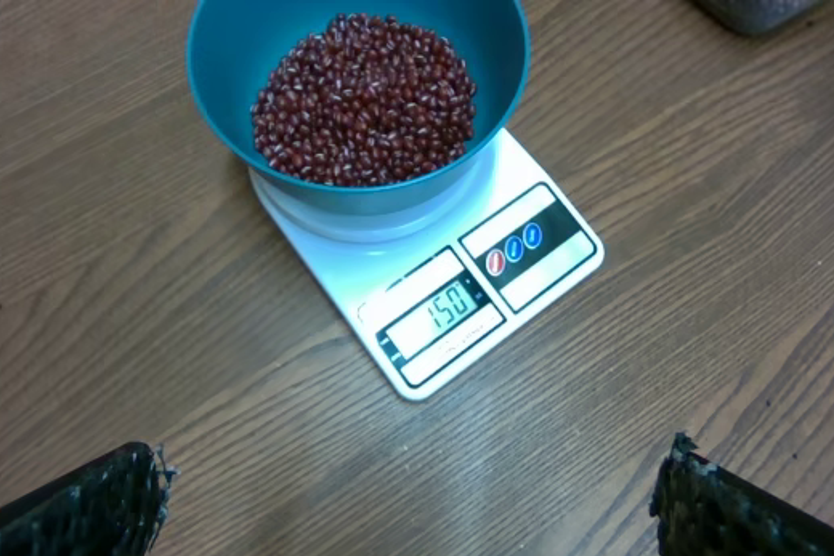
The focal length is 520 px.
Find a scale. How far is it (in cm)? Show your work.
Location: (438, 273)
Endpoints: (327, 294), (523, 149)
Apparent size = sqrt((523 - 327)^2 + (294 - 149)^2) = 244 px
Actual size: about 15.1 cm
Distance = focal length * actual size / apparent size = 520 * 15.1 / 244 = 32.2 cm
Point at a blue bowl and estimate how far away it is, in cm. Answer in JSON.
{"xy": [246, 32], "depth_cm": 28.7}
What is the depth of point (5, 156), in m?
0.347
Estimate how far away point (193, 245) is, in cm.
32.7
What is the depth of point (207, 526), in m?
0.276
